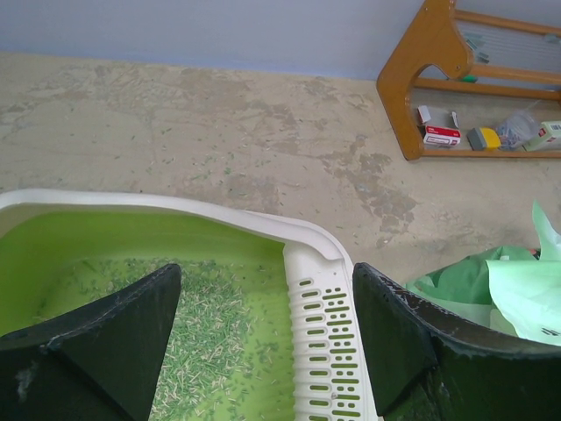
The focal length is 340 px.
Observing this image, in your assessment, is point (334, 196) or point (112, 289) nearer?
point (112, 289)

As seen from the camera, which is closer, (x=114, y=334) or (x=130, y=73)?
(x=114, y=334)

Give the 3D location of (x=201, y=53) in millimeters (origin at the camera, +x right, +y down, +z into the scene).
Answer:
(-137, -263, 556)

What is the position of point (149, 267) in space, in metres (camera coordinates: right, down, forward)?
(-0.159, 0.064, 0.398)

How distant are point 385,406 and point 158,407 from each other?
12.31 inches

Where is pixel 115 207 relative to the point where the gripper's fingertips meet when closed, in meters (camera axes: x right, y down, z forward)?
(-0.132, -0.030, 0.132)

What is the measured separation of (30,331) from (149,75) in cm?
54.0

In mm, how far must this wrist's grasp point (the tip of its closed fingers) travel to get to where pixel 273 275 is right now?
286

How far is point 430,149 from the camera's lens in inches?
22.52

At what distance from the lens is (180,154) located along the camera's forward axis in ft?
1.579

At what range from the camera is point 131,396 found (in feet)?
0.320

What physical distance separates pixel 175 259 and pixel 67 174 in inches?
7.07

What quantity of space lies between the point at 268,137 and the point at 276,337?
11.67 inches

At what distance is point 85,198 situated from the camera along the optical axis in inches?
10.80

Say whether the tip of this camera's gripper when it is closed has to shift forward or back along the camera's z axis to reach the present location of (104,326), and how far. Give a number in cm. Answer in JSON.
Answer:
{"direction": "back", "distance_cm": 6.5}

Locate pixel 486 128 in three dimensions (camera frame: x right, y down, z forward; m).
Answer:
(0.381, -0.160, 0.637)

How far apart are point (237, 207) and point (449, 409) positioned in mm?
413

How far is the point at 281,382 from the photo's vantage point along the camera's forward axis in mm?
376

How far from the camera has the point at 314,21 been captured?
54.4cm

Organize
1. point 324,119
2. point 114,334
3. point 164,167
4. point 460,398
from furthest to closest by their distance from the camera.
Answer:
1. point 324,119
2. point 164,167
3. point 114,334
4. point 460,398

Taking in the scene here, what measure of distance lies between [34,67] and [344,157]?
1.573 ft

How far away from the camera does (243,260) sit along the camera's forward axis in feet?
1.399

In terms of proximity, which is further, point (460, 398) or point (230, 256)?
point (230, 256)

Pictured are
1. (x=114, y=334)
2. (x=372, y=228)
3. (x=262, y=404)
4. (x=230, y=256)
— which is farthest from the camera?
(x=372, y=228)

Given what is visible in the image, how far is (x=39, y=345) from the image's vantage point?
0.064 m

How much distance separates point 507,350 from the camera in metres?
0.053

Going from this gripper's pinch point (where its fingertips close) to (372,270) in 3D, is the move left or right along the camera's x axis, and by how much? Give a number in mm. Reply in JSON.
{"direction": "right", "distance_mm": 42}
